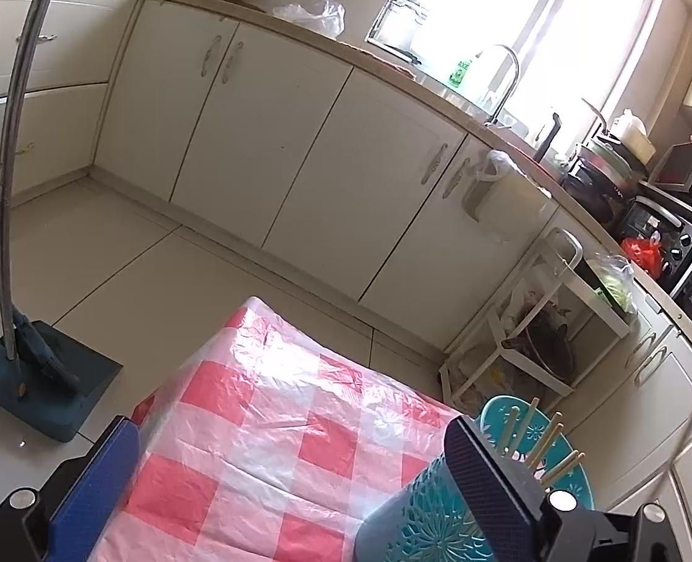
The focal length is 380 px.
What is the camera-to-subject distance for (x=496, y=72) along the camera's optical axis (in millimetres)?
1409

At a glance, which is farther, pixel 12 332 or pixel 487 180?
pixel 487 180

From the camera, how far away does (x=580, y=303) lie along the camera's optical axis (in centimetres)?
113.8

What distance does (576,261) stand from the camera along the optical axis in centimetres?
88.9

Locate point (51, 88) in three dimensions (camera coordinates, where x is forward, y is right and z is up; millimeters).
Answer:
(748, -814, 591)

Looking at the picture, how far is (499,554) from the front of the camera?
6.9cm

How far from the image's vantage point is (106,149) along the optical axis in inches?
44.45

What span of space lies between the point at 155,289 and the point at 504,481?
105.7 centimetres

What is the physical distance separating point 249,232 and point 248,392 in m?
0.98

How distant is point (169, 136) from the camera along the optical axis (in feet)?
3.61

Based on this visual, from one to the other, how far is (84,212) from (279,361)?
3.568ft

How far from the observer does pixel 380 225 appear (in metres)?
1.17

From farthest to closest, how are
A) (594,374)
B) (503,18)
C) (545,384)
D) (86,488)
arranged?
1. (503,18)
2. (545,384)
3. (594,374)
4. (86,488)

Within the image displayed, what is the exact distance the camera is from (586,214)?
3.456 feet

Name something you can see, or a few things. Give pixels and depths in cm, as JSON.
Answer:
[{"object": "red-and-white checked tablecloth", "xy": [267, 467], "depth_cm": 27.6}, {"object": "white shelf rack", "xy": [537, 368], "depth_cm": 102.9}, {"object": "teal perforated utensil holder", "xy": [422, 534], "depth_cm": 20.2}, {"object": "white cabinet run", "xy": [292, 158], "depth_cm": 110.7}]

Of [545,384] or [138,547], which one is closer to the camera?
[138,547]

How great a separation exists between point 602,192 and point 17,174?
212.0 cm

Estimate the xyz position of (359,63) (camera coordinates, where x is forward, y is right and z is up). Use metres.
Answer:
(0.956, 0.059, 0.616)
